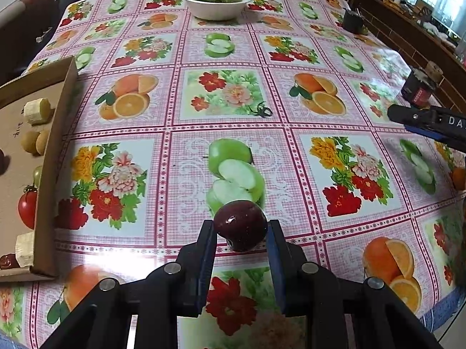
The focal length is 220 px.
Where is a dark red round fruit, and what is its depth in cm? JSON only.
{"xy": [240, 221], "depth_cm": 11.1}
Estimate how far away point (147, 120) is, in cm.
21.5
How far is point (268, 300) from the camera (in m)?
0.13
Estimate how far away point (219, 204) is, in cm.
17.4
